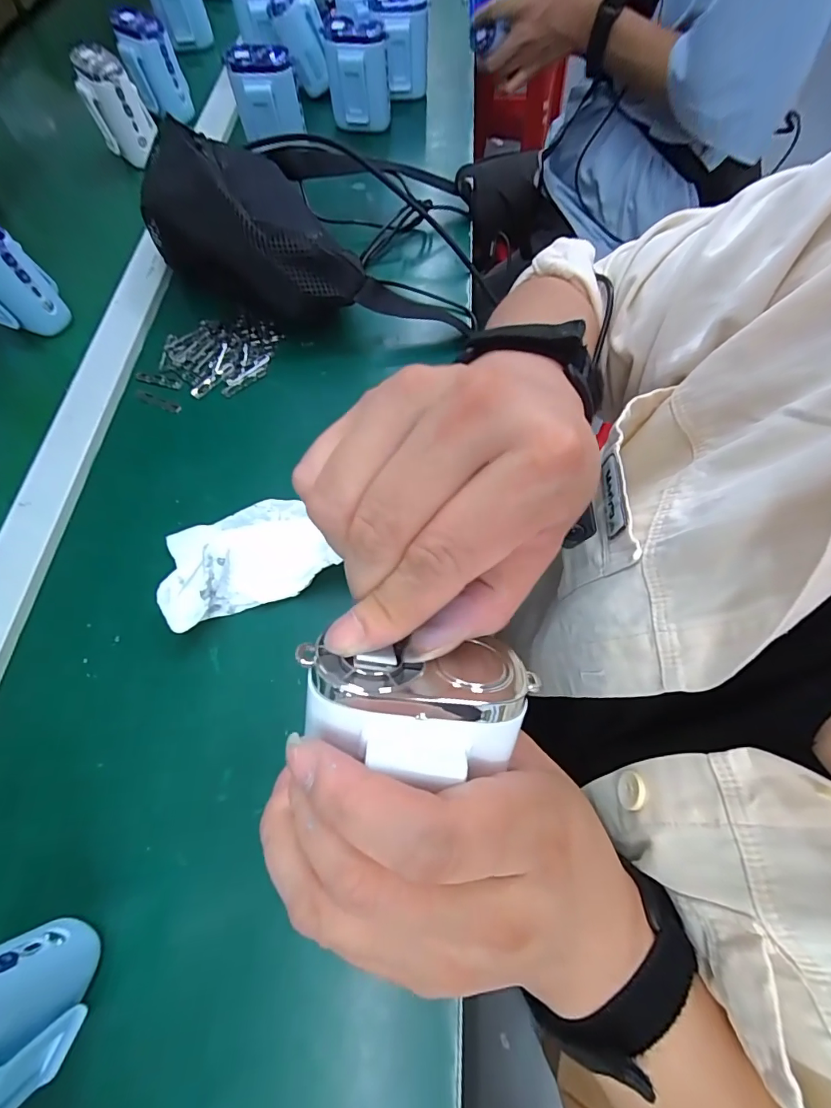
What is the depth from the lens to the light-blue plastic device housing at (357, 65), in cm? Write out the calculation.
Edges: (350, 16), (358, 132)
Real size across the view: about 13.3 cm
Size in the image = sqrt((358 - 350)^2 + (132 - 16)^2) = 116 px
Focal length: about 440 px
Distance from the camera = focal length * real size / size in the image = 440 * 13.3 / 116 = 50.4 cm
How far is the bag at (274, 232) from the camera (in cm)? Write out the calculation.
Edges: (165, 261), (466, 324)
Real size across the view: about 28.0 cm
Size in the image = sqrt((466 - 165)^2 + (324 - 261)^2) = 308 px
Distance from the camera = focal length * real size / size in the image = 440 * 28.0 / 308 = 40.0 cm
